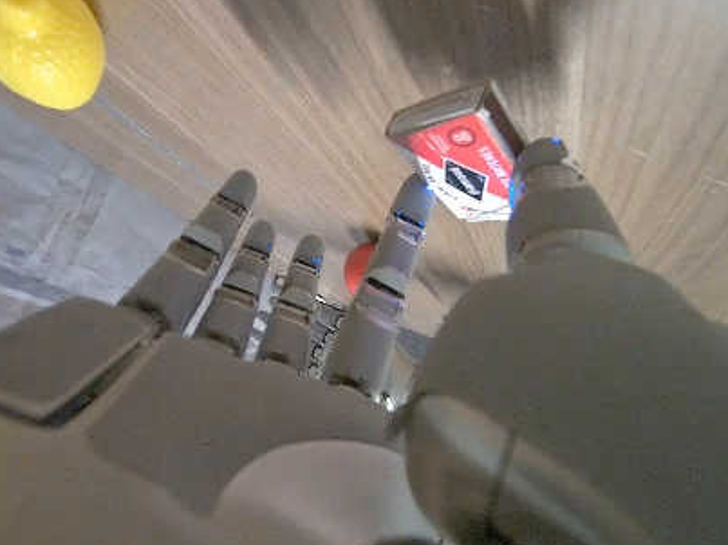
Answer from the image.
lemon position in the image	<37, 36>
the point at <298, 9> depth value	161 mm
